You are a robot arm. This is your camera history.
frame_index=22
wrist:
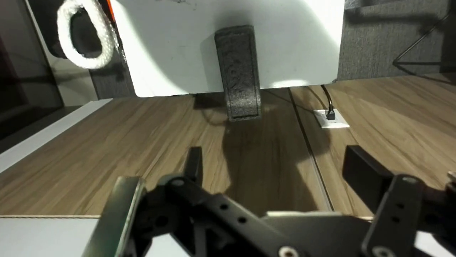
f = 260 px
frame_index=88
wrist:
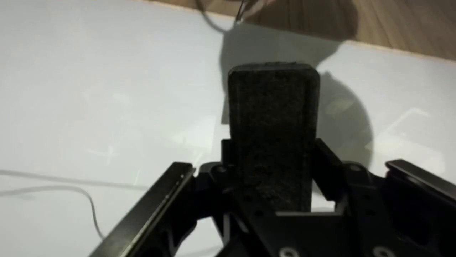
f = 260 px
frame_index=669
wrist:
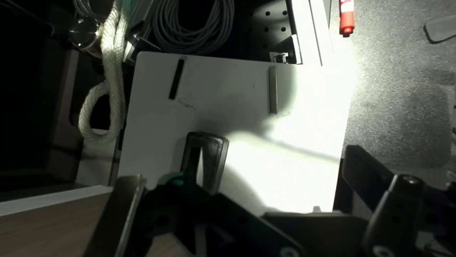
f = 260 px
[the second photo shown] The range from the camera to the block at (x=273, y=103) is 6 in.
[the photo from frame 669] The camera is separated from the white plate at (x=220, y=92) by 14 in.
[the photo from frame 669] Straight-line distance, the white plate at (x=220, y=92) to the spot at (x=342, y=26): 8 in.
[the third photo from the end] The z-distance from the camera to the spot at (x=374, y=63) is 48 in.
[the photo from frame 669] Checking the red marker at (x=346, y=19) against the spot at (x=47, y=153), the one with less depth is the red marker at (x=346, y=19).
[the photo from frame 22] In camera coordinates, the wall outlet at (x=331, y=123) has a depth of 33 in.
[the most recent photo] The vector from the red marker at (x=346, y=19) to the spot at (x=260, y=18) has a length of 5 in.
